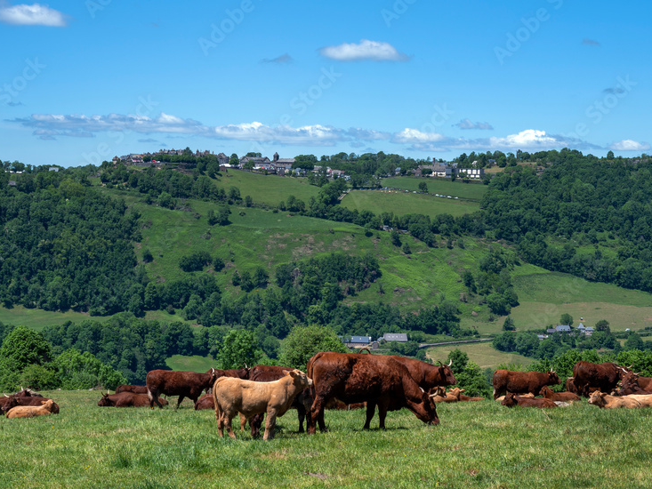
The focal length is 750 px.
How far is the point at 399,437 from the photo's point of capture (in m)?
20.9

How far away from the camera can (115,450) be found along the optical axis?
2007 centimetres

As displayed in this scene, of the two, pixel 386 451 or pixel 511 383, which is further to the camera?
pixel 511 383

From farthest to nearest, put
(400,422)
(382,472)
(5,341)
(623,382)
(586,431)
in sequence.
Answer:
(5,341) → (623,382) → (400,422) → (586,431) → (382,472)

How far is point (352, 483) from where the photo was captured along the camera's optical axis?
1635 centimetres

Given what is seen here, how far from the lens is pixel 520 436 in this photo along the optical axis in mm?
21112

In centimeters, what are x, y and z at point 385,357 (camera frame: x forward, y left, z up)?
(2409, -193, -367)

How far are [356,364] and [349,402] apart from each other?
1.25 meters

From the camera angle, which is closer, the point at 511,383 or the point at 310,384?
the point at 310,384

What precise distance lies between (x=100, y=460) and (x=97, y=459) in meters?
0.26

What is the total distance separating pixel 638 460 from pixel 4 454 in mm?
16152

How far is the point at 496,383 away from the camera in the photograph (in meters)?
36.8

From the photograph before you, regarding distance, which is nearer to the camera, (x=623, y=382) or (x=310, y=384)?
(x=310, y=384)

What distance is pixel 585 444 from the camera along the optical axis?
19.7 metres

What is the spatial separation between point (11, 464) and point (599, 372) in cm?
2509

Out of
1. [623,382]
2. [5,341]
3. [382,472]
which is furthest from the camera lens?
[5,341]

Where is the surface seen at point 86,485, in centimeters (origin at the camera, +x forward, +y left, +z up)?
(1637, 521, -526)

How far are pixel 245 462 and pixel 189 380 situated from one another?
17.6m

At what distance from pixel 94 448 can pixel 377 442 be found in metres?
7.71

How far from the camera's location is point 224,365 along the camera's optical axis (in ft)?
233

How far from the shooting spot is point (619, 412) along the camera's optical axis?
2451cm

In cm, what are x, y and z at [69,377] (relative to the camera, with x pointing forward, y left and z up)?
(7797, 2654, -1380)

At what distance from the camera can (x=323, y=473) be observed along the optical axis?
17.2 m
